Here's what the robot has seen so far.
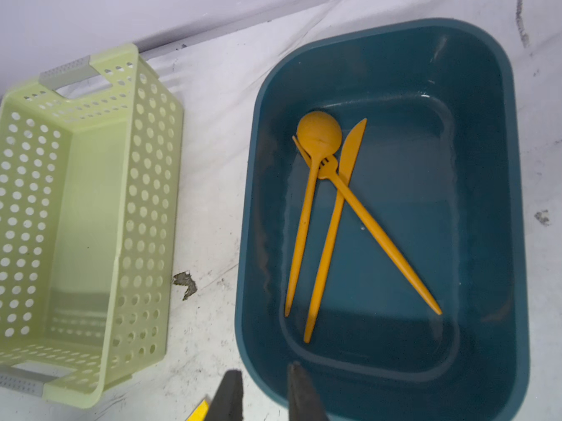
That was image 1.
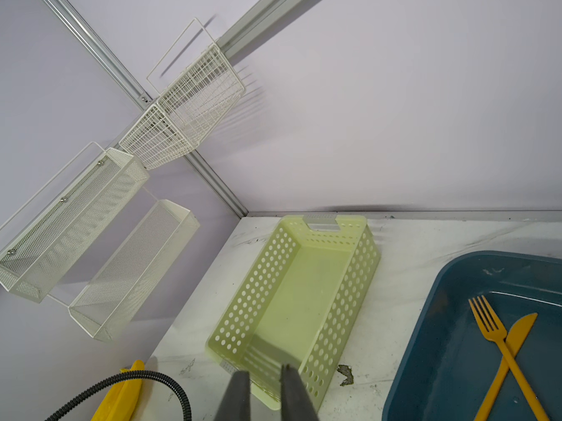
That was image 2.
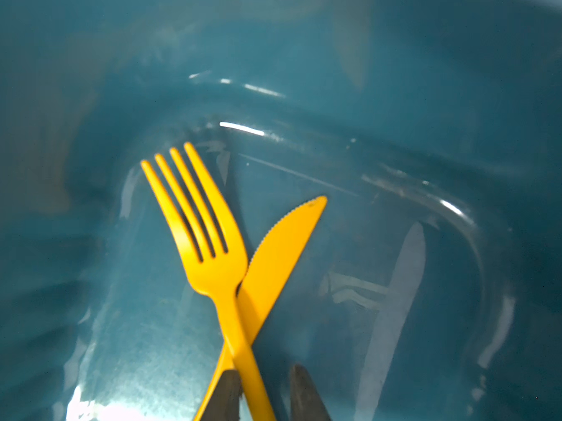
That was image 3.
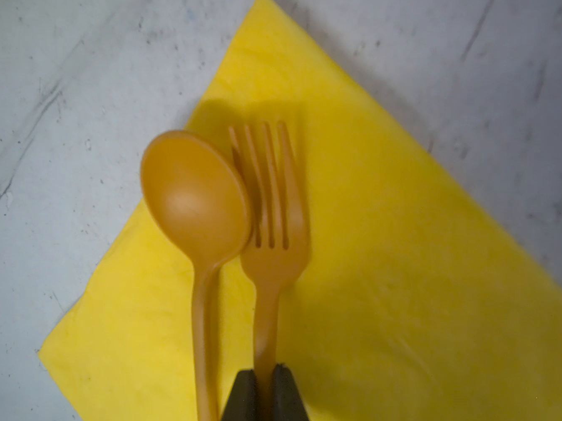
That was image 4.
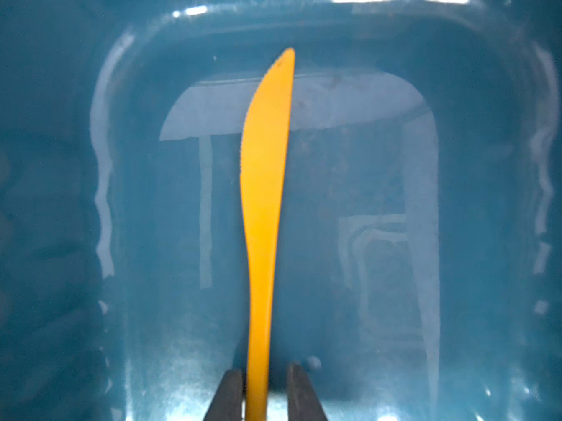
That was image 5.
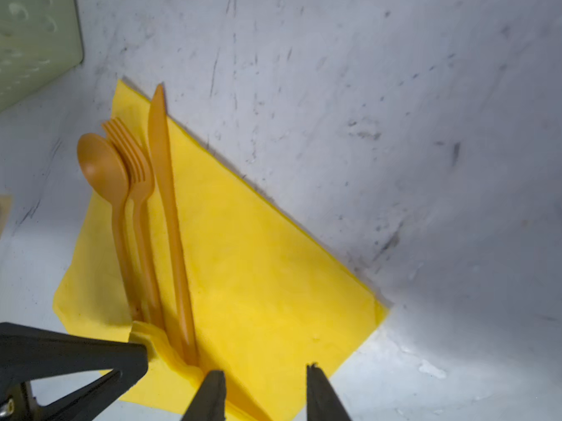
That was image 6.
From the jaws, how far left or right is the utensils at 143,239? Should be 0.074 m left.
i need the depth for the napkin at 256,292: 0.151 m from the camera.
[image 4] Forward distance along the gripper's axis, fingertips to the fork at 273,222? 0.018 m forward.
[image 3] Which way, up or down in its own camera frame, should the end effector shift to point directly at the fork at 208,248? Should be up.
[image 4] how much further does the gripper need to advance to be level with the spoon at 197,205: The spoon at 197,205: 0.022 m.
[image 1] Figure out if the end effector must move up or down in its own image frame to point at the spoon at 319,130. Head up to aim at the spoon at 319,130.
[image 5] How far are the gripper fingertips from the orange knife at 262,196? Something like 0.059 m.
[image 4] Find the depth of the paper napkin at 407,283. Looks like 0.080 m.
